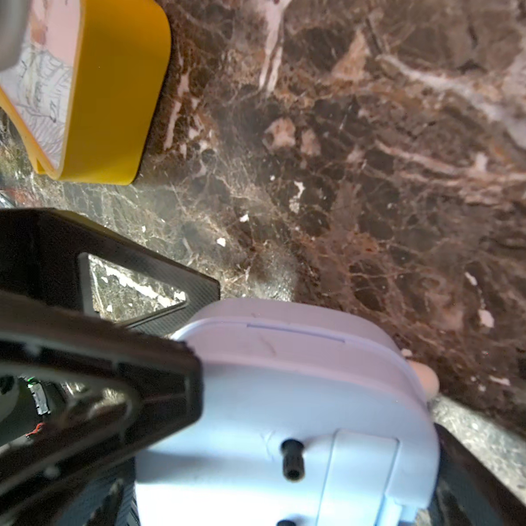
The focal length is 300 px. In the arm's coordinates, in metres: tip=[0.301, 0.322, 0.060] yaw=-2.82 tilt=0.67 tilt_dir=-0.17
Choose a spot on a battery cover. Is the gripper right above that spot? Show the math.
Battery cover: pixel (360, 474)
Spot straight below the gripper: (276, 438)
Gap right in the image ~ 0.027 m
Gap up in the image ~ 0.003 m
Image right, in the arm's axes = (cos(yaw), sin(yaw)) = (cos(-2.82), sin(-2.82)) = (-0.949, -0.316)
Image up, in the arm's axes = (-sin(yaw), cos(yaw)) = (0.316, -0.949)
Move = gap right * image right + gap up * image up = 0.027 * (-0.949, -0.316) + 0.003 * (0.316, -0.949) = (-0.025, -0.011) m
Goal = tip + move = (0.301, 0.322) + (-0.025, -0.011) = (0.276, 0.311) m
Distance to move = sqrt((-0.025)**2 + (-0.011)**2) = 0.027 m
Lined up (within 0.02 m)? 0.027 >= 0.02, so no
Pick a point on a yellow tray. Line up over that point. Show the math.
Yellow tray: pixel (112, 99)
Spot straight below the gripper: (276, 438)
Gap right in the image ~ -0.112 m
Gap up in the image ~ 0.120 m
Image right, in the arm's axes = (cos(yaw), sin(yaw)) = (cos(-2.82), sin(-2.82)) = (-0.949, -0.316)
Image up, in the arm's axes = (-sin(yaw), cos(yaw)) = (0.316, -0.949)
Move = gap right * image right + gap up * image up = -0.112 * (-0.949, -0.316) + 0.120 * (0.316, -0.949) = (0.144, -0.078) m
Goal = tip + move = (0.301, 0.322) + (0.144, -0.078) = (0.445, 0.244) m
Distance to move = sqrt(0.144**2 + (-0.078)**2) = 0.164 m
Lined up before the move (within 0.02 m)? 0.164 >= 0.02, so no
